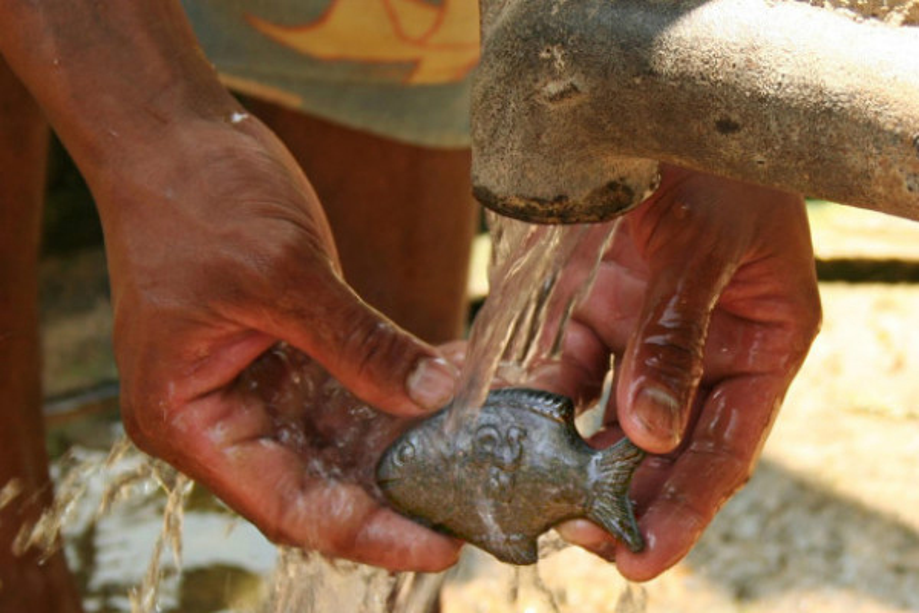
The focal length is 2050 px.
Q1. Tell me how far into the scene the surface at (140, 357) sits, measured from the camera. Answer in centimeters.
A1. around 57.0 cm

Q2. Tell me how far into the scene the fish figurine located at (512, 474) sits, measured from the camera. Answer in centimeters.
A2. around 58.6 cm

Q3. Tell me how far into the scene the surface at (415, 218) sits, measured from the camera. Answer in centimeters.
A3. around 80.9 cm

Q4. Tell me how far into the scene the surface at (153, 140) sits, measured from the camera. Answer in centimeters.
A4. around 57.2 cm

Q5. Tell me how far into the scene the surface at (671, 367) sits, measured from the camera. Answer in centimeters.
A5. around 56.5 cm

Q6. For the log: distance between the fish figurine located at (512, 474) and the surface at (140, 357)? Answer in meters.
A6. around 0.110 m

